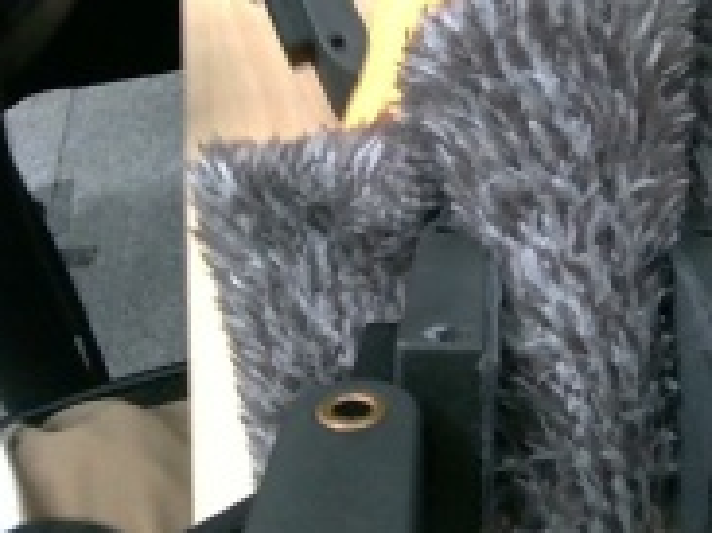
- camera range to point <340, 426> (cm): 6.9
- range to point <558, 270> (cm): 8.2
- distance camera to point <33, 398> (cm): 57.6
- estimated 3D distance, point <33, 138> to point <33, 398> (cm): 127.6
